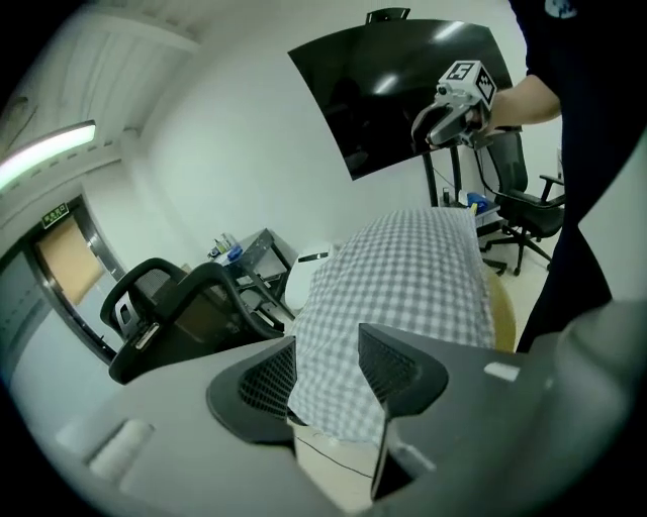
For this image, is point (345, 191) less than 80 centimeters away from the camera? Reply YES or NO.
NO
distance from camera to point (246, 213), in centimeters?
The camera sees point (246, 213) at a depth of 133.2 centimeters.
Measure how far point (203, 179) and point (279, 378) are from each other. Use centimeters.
Point (203, 179) and point (279, 378) sit about 176.6 centimeters from each other.
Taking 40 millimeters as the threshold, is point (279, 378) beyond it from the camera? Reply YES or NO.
YES
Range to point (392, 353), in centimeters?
Point (392, 353) has a depth from the camera of 6.3 centimeters.
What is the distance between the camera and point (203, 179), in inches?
Along the camera's viewing axis, point (203, 179) is 45.3 inches out.
